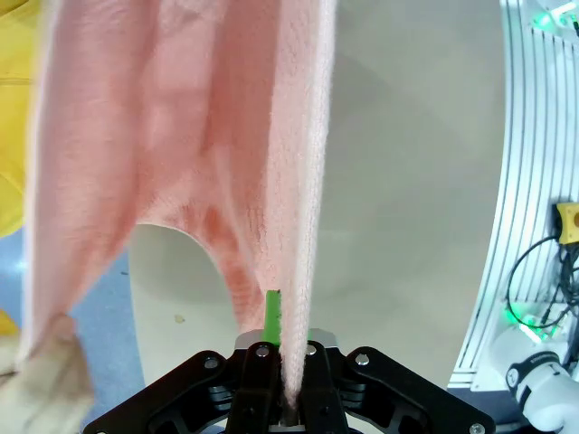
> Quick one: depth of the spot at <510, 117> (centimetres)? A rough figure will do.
52 cm.
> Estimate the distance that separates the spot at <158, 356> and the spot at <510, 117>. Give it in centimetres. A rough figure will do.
84 cm.
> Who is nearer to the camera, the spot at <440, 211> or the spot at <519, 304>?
The spot at <440, 211>.
